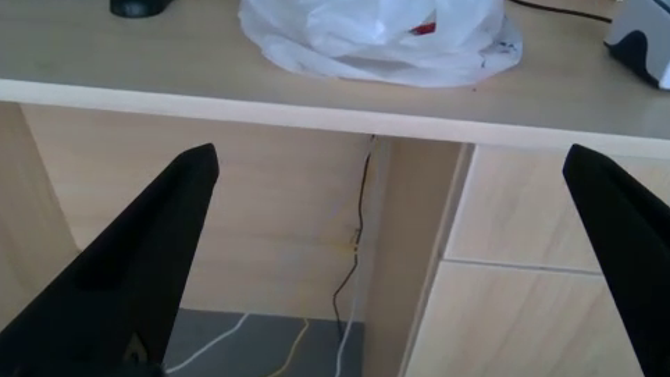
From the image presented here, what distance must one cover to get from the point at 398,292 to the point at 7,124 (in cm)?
78.5

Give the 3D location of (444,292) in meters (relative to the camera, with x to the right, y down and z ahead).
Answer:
(0.112, 0.107, 0.460)

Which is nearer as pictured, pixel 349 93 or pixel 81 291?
pixel 81 291

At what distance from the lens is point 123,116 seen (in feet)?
2.94

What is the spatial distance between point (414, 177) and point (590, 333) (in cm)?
26.0

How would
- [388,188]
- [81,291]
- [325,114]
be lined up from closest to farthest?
[81,291]
[325,114]
[388,188]

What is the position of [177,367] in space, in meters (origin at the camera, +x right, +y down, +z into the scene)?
(-0.378, 0.436, 1.140)

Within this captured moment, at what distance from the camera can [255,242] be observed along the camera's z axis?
42.66 inches

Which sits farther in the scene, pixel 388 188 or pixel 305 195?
pixel 305 195

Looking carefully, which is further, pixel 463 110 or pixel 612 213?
pixel 463 110

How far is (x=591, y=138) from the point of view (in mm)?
333

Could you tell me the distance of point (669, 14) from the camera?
388 millimetres

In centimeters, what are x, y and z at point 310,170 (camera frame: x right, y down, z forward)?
(-4.5, -3.4, 93.1)

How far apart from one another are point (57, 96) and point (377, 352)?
0.66 meters

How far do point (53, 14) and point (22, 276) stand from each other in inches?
29.25

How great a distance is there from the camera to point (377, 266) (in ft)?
2.98

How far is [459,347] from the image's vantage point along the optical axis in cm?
51.5

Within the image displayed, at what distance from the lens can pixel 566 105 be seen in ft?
1.20

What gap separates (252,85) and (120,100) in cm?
9.5

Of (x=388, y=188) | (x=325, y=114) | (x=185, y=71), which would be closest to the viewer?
(x=325, y=114)

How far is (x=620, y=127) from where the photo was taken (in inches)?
13.43

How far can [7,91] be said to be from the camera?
0.35m

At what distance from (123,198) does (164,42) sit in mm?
709
